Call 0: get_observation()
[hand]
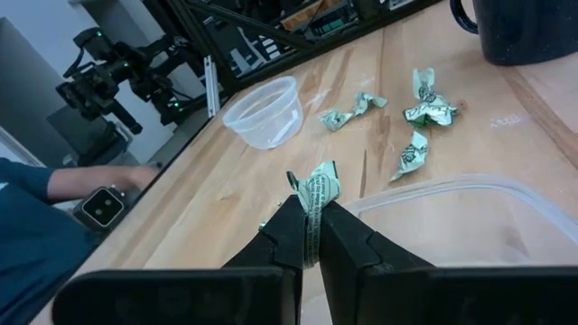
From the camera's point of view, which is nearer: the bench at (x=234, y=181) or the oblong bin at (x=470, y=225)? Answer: The oblong bin
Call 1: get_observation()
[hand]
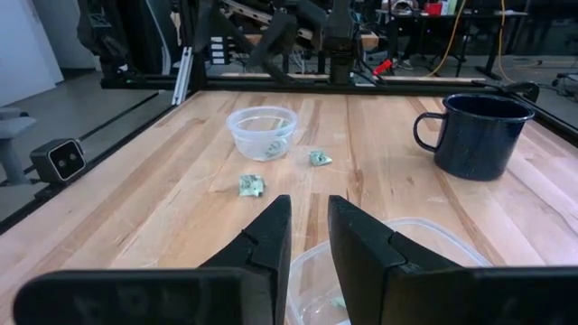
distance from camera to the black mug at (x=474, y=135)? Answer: 37.4 cm
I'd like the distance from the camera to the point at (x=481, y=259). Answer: 27.6 cm
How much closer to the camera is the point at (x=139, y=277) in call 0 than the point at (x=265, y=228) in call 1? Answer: 4.3 cm
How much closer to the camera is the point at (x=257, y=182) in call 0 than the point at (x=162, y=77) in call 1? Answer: 48.9 cm
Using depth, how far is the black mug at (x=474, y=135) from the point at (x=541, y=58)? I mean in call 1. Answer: 490.3 cm
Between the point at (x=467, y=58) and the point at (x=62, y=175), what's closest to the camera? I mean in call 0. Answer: The point at (x=467, y=58)
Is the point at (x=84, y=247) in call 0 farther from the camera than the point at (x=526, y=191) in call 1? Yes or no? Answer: Yes
